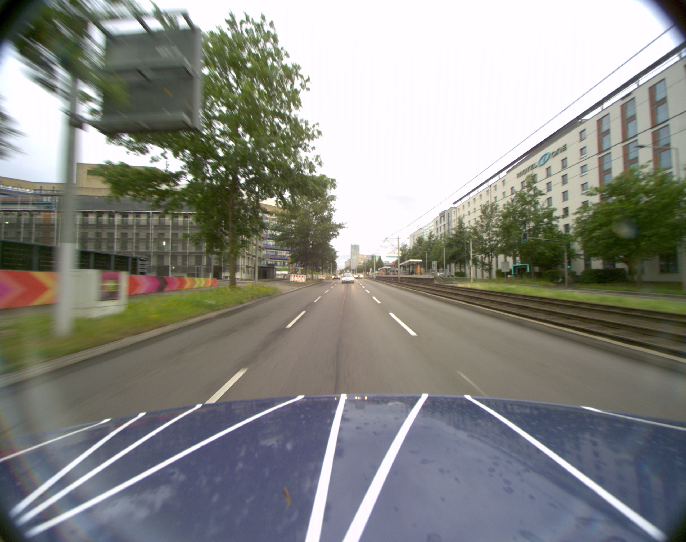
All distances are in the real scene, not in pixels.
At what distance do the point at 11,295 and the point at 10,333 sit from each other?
20.1 ft

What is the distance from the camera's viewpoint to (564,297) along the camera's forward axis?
43.6ft

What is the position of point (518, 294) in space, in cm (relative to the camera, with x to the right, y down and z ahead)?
(1184, 138, 1638)

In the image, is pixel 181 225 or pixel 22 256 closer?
pixel 22 256

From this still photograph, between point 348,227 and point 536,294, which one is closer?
point 536,294

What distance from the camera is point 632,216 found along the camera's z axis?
18700 millimetres

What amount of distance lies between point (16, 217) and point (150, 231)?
1944 cm

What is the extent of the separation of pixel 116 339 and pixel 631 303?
18423 mm

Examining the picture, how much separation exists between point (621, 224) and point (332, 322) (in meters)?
26.2

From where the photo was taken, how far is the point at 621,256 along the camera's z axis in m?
28.4

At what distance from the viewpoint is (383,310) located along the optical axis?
33.3 feet

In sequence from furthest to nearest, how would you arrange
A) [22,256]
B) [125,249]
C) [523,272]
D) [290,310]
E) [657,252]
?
1. [523,272]
2. [125,249]
3. [657,252]
4. [22,256]
5. [290,310]

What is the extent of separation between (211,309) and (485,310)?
11035 millimetres

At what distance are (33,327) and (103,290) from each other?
2.08 m

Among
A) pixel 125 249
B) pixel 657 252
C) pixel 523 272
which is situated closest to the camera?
pixel 657 252

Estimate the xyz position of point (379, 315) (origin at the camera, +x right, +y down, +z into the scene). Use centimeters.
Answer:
(131, 156, 899)

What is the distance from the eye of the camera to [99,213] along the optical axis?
116ft

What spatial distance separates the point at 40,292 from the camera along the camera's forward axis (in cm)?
939

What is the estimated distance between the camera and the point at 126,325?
631 centimetres

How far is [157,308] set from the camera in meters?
7.88

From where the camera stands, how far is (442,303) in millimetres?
11338

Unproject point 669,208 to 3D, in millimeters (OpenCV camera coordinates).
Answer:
(25503, -5059, 18865)

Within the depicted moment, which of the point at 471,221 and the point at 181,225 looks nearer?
the point at 181,225
